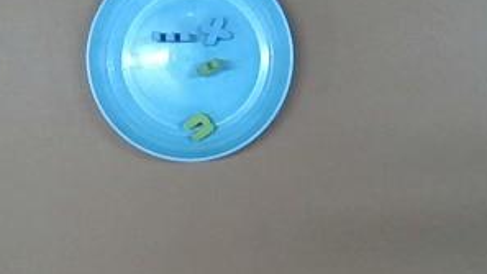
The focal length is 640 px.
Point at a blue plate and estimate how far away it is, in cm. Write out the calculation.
Pixel: (189, 53)
Edge pixels: (87, 57), (292, 57)
Span in pixels = 292 - 87 = 205 px
Actual span: about 19.9 cm
Depth = focal length * actual span / span in pixels = 640 * 19.9 / 205 = 62.1 cm
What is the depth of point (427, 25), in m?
0.620
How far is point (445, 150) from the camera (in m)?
0.624
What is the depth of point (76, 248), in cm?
65.4
